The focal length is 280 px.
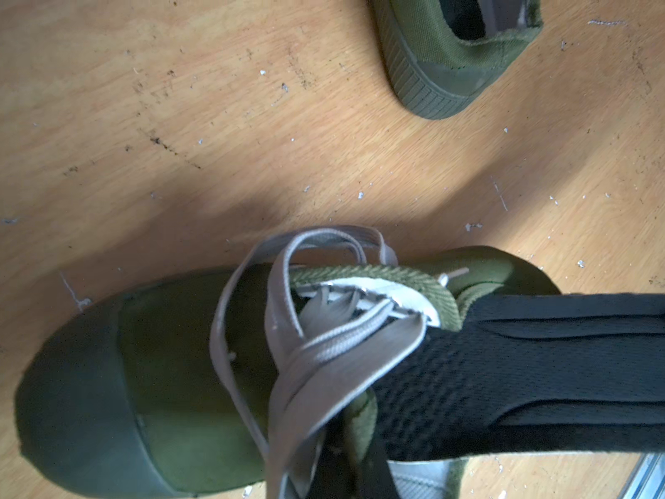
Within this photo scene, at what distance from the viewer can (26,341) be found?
135 millimetres

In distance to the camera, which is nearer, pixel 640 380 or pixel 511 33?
pixel 640 380

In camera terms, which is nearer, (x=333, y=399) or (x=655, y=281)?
(x=333, y=399)

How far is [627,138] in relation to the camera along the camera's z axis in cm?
28.3

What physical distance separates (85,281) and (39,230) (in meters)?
0.029

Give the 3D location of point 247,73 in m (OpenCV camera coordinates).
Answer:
(-0.049, -0.097, 0.167)

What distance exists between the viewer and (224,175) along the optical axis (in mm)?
162

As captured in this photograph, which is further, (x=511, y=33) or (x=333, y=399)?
(x=511, y=33)

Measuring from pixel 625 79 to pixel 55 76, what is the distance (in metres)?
0.475

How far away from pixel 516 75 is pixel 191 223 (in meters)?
0.278

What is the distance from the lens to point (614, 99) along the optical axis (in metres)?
0.277

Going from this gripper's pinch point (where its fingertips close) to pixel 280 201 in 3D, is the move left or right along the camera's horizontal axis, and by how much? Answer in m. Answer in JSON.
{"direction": "left", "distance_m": 0.035}

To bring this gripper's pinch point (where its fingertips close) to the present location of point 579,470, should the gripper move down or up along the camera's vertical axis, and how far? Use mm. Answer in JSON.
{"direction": "down", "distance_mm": 144}

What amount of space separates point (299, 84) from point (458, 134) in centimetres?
12.5

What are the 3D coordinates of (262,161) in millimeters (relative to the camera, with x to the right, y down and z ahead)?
(-41, -49, 169)

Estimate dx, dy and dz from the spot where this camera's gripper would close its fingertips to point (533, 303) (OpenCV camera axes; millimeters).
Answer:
(95, -26, 38)

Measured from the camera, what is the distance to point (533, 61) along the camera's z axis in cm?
24.1

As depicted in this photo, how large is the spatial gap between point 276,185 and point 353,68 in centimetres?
9.2

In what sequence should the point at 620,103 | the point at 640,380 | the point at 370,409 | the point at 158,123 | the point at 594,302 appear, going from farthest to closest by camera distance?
the point at 620,103
the point at 158,123
the point at 594,302
the point at 640,380
the point at 370,409

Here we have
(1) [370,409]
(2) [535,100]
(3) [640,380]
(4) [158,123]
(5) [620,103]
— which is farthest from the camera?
(5) [620,103]

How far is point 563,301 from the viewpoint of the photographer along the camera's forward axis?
133 millimetres

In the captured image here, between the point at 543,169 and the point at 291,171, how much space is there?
0.224 meters

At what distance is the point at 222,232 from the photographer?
0.161 metres

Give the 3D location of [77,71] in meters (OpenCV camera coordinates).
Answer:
(-0.125, -0.082, 0.143)

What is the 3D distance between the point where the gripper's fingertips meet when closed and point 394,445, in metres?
0.025

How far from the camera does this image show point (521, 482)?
9.08 inches

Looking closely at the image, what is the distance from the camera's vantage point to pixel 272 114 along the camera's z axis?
6.72 inches
